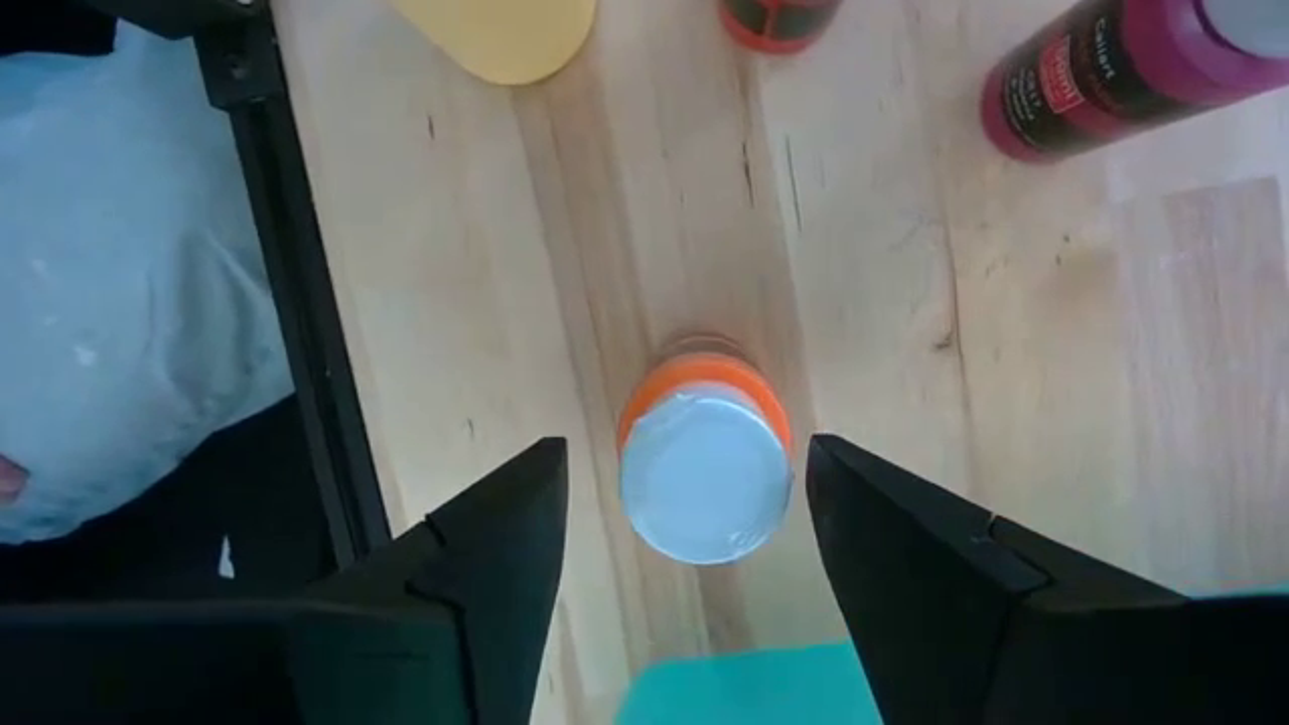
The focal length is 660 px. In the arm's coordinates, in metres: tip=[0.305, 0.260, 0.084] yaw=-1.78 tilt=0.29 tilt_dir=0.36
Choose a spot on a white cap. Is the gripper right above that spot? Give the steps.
White cap: at (705, 456)
Where the gripper would land: (704, 469)
Offset right in the image ≈ 0.000 m
Offset up in the image ≈ 0.003 m
Image right, in the arm's axes = (cos(yaw), sin(yaw)) = (cos(-1.78), sin(-1.78)) = (-0.208, -0.978)
Image up, in the arm's axes = (-sin(yaw), cos(yaw)) = (0.978, -0.208)
Move = offset right * image right + offset up * image up = 0.000 * (-0.208, -0.978) + 0.003 * (0.978, -0.208) = (0.003, -0.001) m
Goal = tip + move = (0.305, 0.260) + (0.003, -0.001) = (0.308, 0.259) m
Distance to move = sqrt(0.003^2 + (-0.001)^2) = 0.003 m
Lined up (within 0.02 m)? 0.003 < 0.02, so yes
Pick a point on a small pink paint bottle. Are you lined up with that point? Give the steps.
Small pink paint bottle: at (1134, 63)
Where the gripper would land: (704, 469)
Offset right in the image ≈ 0.078 m
Offset up in the image ≈ 0.072 m
Image right, in the arm's axes = (cos(yaw), sin(yaw)) = (cos(-1.78), sin(-1.78)) = (-0.208, -0.978)
Image up, in the arm's axes = (-sin(yaw), cos(yaw)) = (0.978, -0.208)
Move = offset right * image right + offset up * image up = 0.078 * (-0.208, -0.978) + 0.072 * (0.978, -0.208) = (0.054, -0.091) m
Goal = tip + move = (0.305, 0.260) + (0.054, -0.091) = (0.359, 0.169) m
Distance to move = sqrt(0.054^2 + (-0.091)^2) = 0.106 m
Lined up (within 0.02 m)? 0.106 >= 0.02, so no
